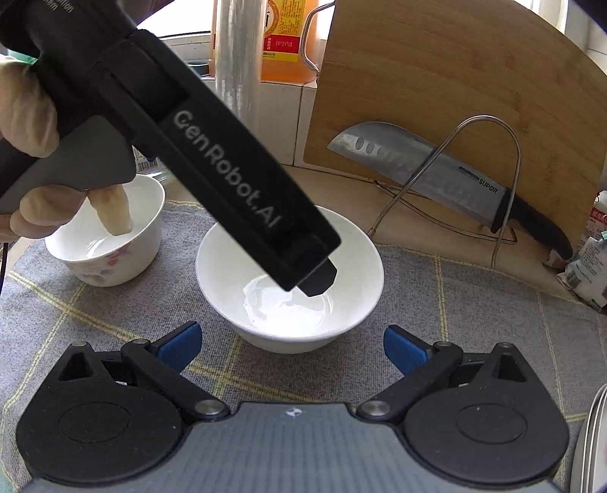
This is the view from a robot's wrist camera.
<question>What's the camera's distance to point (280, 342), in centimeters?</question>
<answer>About 13.6 centimeters from the camera.</answer>
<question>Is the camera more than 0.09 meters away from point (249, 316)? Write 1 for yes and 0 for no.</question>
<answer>1</answer>
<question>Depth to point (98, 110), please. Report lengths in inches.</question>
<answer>It's 2.8 inches away.</answer>
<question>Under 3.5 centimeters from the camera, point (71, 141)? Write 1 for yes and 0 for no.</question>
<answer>0</answer>
